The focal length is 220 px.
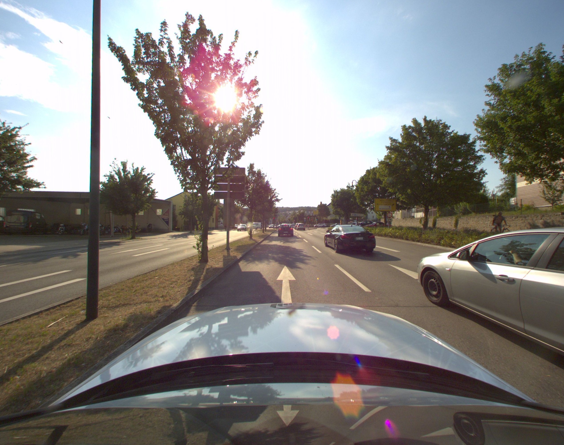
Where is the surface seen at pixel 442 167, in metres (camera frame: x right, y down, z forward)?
(10.58, -3.62, 14.11)

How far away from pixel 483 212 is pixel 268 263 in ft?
93.9

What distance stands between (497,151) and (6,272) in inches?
723

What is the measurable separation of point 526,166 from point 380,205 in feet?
52.7

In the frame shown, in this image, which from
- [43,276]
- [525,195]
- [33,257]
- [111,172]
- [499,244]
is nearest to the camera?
[499,244]

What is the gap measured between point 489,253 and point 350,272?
12.3 feet

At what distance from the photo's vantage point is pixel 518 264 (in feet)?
8.05

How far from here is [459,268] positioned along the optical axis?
3325 millimetres

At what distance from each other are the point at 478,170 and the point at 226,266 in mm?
18543

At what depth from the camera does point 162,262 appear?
27.7ft

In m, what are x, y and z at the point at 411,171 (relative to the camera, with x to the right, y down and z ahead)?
(8.87, -3.46, 14.73)

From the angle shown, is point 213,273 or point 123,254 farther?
point 123,254

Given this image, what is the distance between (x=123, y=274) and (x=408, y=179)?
18.9m

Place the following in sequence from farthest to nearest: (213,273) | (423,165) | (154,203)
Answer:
1. (154,203)
2. (423,165)
3. (213,273)

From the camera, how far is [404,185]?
15953 millimetres

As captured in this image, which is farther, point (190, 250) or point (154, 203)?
point (154, 203)

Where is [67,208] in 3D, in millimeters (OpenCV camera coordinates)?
(-37455, -2333, 38303)

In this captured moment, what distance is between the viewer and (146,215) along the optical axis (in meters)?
36.8

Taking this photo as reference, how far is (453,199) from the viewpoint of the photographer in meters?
14.2

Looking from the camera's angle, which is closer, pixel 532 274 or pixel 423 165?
pixel 532 274

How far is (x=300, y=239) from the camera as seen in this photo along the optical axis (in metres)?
19.5

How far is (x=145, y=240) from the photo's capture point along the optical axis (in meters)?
22.1

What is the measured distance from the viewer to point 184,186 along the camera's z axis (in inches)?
296
